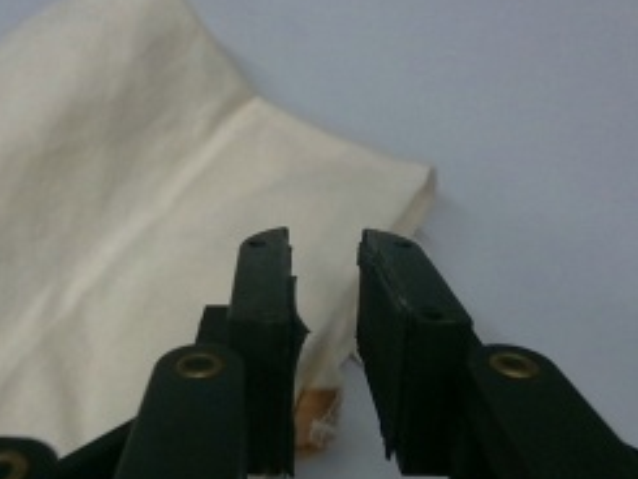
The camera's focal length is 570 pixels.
The distance from the camera to the surface at (53, 152) is 14.3 cm.
The distance from the camera to the surface at (259, 272) is 8.9 cm.
The distance from the camera to the surface at (100, 183) is 15.3 cm.
The distance from the camera to the surface at (141, 95) is 15.8 cm.
The distance from the camera to the surface at (470, 152) is 17.3 cm.
